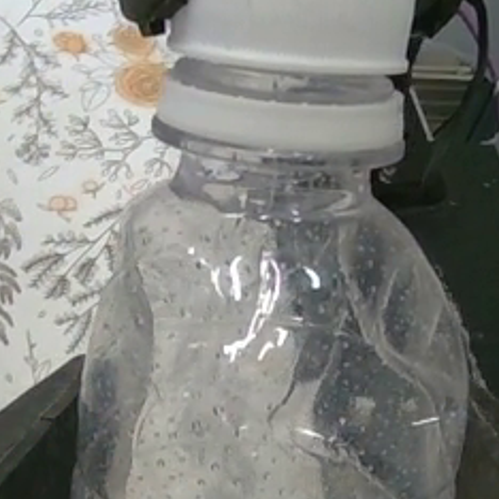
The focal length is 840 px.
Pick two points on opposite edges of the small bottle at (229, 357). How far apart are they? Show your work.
Physical size ~ 5.0 cm
Endpoints: (90, 345), (466, 378)
Apparent size = sqrt((466 - 90)**2 + (378 - 345)**2) = 377 px
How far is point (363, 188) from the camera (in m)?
0.10
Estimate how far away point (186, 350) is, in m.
0.10
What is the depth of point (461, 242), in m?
0.47
